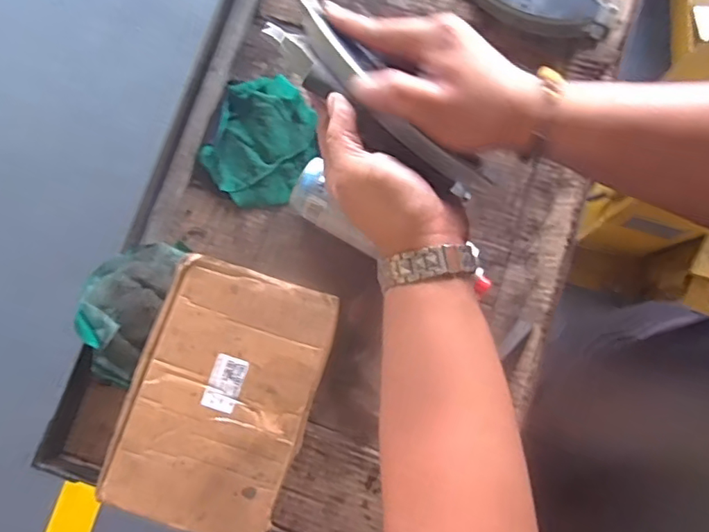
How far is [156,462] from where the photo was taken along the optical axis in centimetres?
49.2

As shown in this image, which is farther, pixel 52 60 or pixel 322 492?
pixel 52 60

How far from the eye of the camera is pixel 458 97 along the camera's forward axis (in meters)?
0.325

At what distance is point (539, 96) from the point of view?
340mm

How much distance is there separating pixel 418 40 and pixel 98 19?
1.508 metres

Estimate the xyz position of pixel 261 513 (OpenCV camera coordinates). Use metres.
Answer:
(-0.083, 0.221, 0.484)

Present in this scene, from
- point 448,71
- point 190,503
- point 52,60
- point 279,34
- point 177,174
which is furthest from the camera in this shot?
point 52,60

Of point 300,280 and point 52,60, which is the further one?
point 52,60

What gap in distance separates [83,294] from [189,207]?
14.4 centimetres

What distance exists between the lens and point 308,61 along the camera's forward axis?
0.359m

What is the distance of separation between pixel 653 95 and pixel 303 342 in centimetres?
34.5

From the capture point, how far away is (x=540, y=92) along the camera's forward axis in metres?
0.341

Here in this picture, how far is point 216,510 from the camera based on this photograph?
1.579 ft

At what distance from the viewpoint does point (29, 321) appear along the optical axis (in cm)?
187.3

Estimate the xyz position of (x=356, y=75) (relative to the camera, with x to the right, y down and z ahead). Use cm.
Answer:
(0.2, -12.2, 34.7)

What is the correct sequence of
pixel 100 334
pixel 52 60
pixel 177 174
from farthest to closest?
pixel 52 60 > pixel 177 174 > pixel 100 334

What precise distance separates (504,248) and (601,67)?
9.25 inches

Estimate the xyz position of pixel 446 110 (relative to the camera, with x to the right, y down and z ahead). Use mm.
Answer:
(55, -94, 327)

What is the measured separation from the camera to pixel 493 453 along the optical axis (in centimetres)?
31.3

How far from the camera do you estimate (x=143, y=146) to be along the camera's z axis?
5.328ft

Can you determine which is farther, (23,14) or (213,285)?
(23,14)

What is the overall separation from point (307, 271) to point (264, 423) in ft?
0.554

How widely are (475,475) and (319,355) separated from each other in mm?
233
